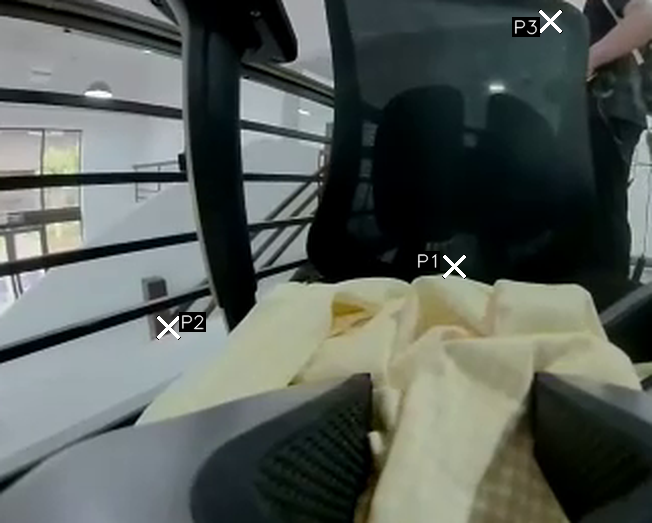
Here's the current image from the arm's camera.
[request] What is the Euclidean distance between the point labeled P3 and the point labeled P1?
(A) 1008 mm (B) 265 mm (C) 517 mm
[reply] C
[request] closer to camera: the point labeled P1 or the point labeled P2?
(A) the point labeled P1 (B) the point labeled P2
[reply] A
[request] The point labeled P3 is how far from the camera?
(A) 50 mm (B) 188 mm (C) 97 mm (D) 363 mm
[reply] D
